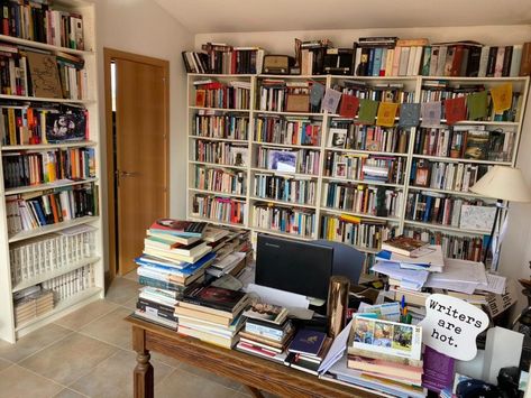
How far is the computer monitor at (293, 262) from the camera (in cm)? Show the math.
Opposite edges: (255, 259), (331, 274)
Actual span ≈ 35.4 cm
Span in pixels = √((331 − 255)² + (274 − 259)²) = 77 px
Focal length ≈ 390 px
Distance = focal length × actual span ÷ span in pixels = 390 × 35.4 ÷ 77 = 179.3 cm
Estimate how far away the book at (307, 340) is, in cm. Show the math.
Opposite edges: (291, 339), (323, 345)
Actual span ≈ 11.9 cm
Span in pixels = √((323 − 291)² + (345 − 339)²) = 33 px
Distance = focal length × actual span ÷ span in pixels = 390 × 11.9 ÷ 33 = 140.6 cm
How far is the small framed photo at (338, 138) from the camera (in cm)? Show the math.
Opposite edges: (337, 128), (337, 147)
Actual span ≈ 19.8 cm
Span in pixels = 147 − 128 = 19 px
Distance = focal length × actual span ÷ span in pixels = 390 × 19.8 ÷ 19 = 406.4 cm
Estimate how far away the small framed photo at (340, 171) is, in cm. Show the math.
Opposite edges: (339, 162), (339, 177)
Actual span ≈ 16.1 cm
Span in pixels = 177 − 162 = 15 px
Distance = focal length × actual span ÷ span in pixels = 390 × 16.1 ÷ 15 = 418.6 cm
